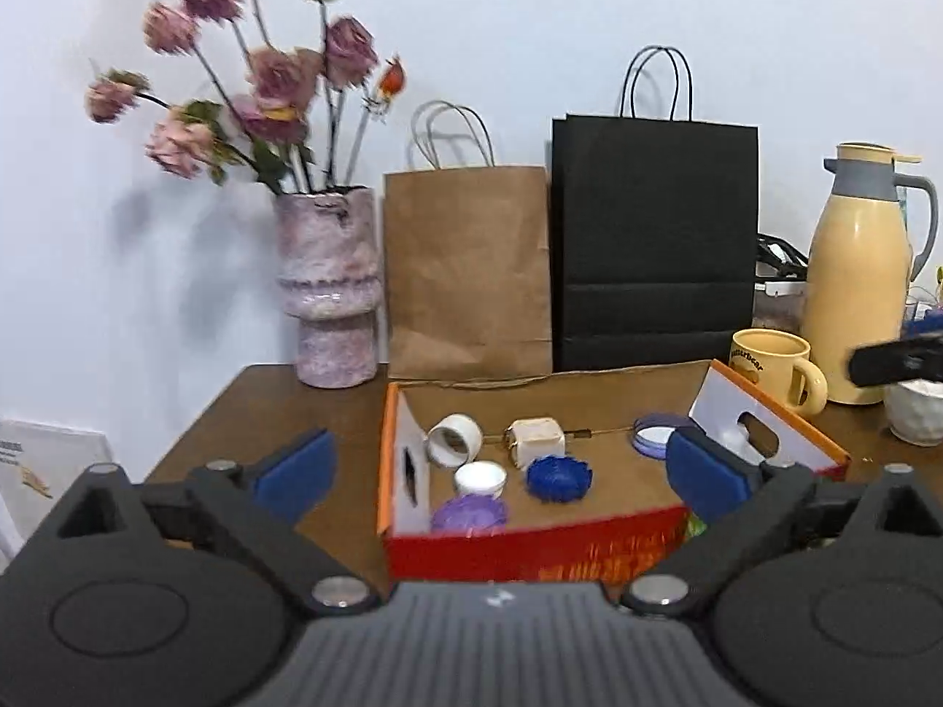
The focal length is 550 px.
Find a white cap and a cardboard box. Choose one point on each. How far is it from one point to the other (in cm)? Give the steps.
White cap: at (480, 478), depth: about 43.2 cm
Cardboard box: at (528, 549), depth: about 29.1 cm
Gap in the image plane: about 3.3 cm
Depth gap = 43.2 - 29.1 = 14.1 cm
Distance = sqrt(gap in the image plane^2 + depth gap^2) = sqrt(3.3^2 + 14.1^2) = 14.5 cm
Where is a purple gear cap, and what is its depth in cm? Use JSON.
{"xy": [470, 514], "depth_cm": 37.5}
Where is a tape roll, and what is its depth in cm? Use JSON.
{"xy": [455, 440], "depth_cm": 48.3}
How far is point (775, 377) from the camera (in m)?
0.54
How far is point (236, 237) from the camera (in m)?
0.71
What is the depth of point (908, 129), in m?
0.73
